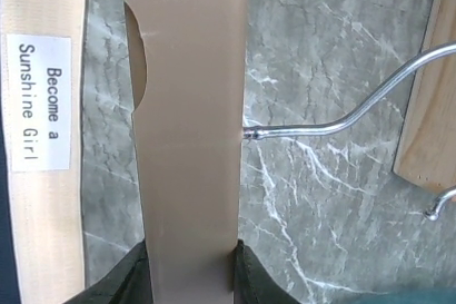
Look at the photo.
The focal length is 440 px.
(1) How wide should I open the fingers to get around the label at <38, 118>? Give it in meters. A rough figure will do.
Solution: about 0.03 meters
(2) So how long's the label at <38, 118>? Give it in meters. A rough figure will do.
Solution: about 0.06 meters
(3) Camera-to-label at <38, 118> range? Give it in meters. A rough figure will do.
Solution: about 0.21 meters
